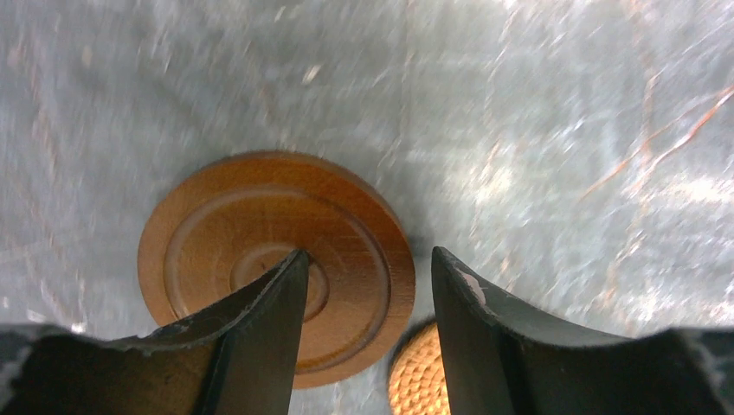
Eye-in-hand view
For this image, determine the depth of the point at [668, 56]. Roughly 126 mm
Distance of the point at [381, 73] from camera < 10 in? Yes
